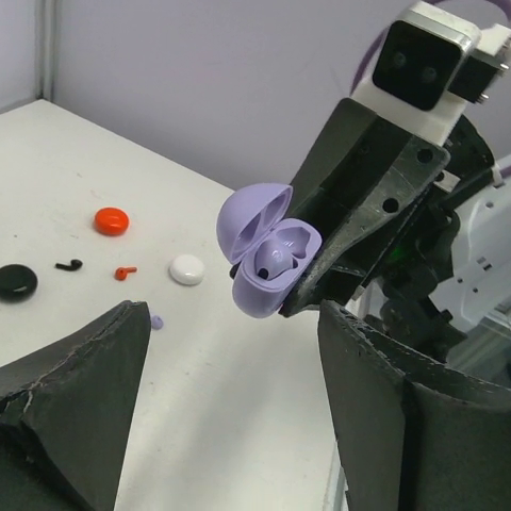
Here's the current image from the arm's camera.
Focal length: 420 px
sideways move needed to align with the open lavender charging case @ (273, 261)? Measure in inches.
0.6 inches right
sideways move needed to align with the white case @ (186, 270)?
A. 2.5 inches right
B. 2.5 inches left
B
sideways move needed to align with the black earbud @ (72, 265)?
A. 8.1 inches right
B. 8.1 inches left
B
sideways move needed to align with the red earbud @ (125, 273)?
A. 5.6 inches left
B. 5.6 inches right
A
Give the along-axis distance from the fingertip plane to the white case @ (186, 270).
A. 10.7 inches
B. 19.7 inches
A
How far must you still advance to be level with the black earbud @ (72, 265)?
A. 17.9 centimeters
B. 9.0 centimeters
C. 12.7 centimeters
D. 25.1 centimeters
D
